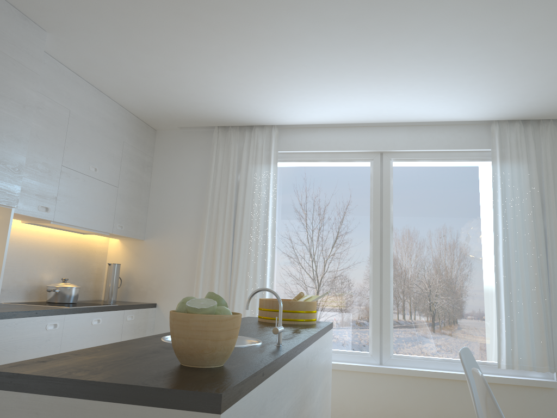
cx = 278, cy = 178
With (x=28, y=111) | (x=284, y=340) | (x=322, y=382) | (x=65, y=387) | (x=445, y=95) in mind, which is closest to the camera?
(x=65, y=387)

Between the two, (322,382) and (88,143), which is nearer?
(322,382)

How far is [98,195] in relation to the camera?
404 cm

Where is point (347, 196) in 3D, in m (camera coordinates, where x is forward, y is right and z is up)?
(4.60, 0.66, -0.17)

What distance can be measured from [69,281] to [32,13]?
2387 mm

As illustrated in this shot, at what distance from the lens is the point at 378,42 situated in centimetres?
304

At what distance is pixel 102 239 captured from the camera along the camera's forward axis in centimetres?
479

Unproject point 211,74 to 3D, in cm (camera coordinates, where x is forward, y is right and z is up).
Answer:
(364, -51, 78)

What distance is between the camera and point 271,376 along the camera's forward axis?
4.76ft

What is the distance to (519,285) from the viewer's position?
13.0 ft

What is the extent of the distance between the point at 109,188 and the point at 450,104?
9.80ft

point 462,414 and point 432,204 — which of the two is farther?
point 432,204

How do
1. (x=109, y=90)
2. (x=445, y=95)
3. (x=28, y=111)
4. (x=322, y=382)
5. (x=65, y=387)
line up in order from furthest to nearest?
(x=109, y=90) > (x=445, y=95) > (x=28, y=111) > (x=322, y=382) > (x=65, y=387)

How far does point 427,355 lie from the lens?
4.15 metres

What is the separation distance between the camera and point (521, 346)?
3834mm

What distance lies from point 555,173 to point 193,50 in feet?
10.4

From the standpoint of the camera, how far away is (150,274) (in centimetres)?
473

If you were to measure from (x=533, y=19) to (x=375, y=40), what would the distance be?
2.91 ft

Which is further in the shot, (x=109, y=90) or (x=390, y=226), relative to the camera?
(x=390, y=226)

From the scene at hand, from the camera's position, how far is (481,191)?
436cm

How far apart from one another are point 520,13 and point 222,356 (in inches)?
96.0

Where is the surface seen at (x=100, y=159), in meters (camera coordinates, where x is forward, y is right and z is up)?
(4.07, -1.50, 0.16)

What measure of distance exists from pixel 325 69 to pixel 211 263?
216 cm
